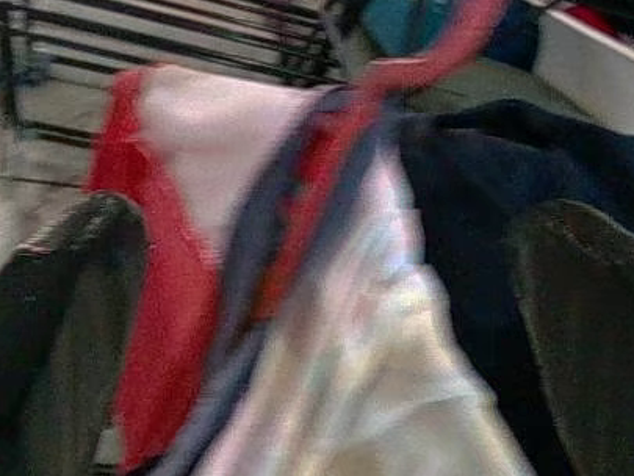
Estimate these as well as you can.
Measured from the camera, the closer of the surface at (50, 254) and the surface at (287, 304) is the surface at (50, 254).
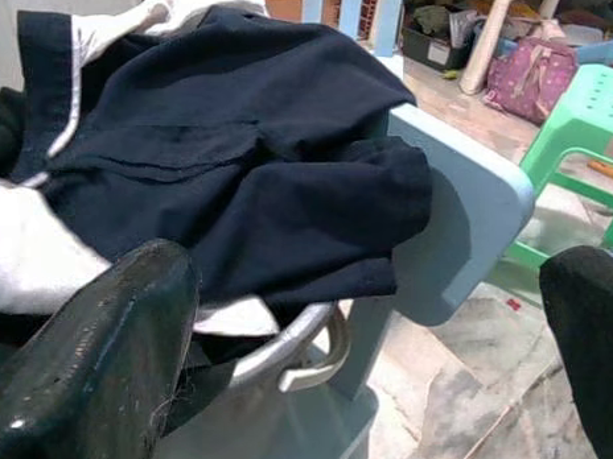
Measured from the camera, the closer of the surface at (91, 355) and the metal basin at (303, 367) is the surface at (91, 355).
